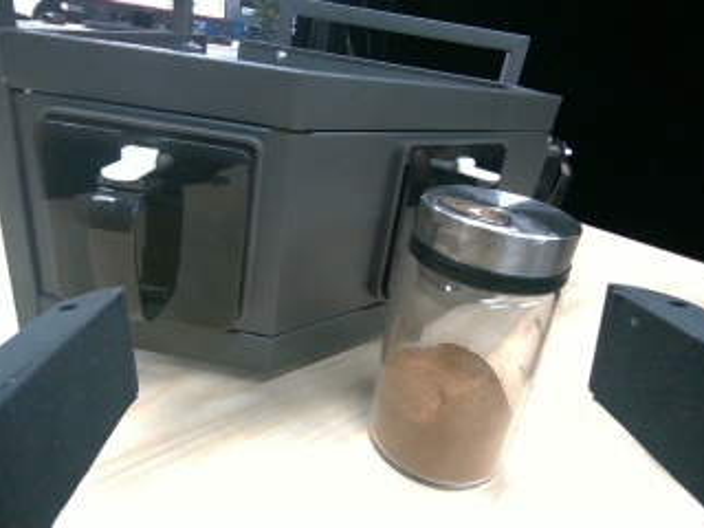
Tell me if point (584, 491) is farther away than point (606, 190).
No
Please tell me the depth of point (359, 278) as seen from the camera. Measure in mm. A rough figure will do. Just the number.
220
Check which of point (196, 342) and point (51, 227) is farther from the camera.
point (196, 342)
